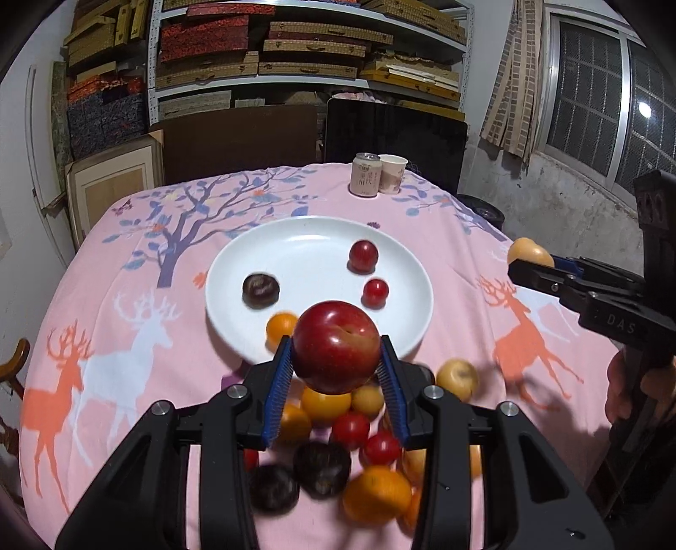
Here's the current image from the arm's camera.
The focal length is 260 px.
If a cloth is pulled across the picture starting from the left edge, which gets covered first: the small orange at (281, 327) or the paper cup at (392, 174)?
The small orange.

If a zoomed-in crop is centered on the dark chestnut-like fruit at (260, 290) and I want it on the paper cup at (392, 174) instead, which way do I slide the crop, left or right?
Right.

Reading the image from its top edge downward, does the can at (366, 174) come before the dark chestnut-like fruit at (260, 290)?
Yes.

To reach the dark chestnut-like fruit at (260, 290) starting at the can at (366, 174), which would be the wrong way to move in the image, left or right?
Right.

